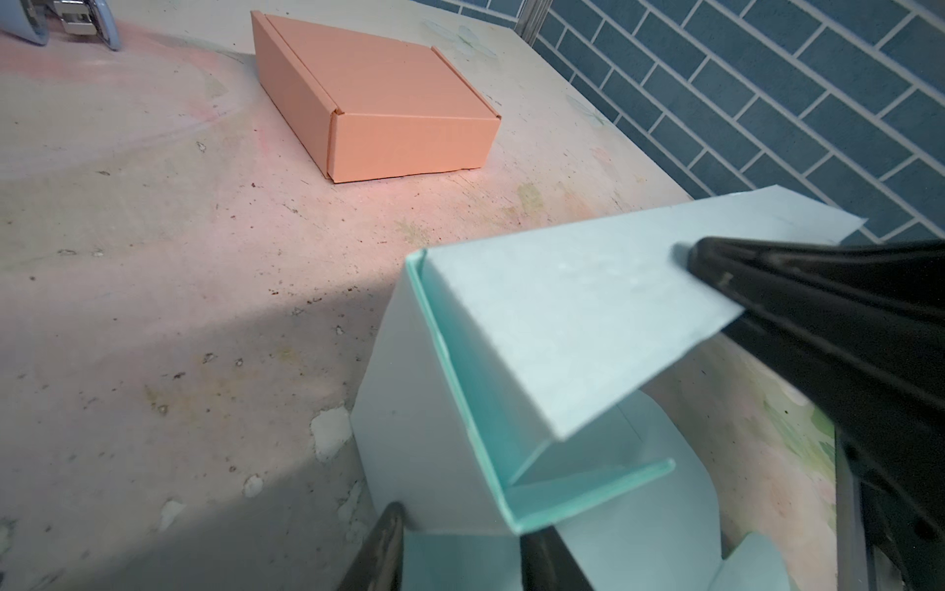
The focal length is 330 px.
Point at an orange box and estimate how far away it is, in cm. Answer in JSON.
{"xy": [379, 105], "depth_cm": 21.0}
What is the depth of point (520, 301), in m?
0.063
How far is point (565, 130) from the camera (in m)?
0.458
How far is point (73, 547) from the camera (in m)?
0.097
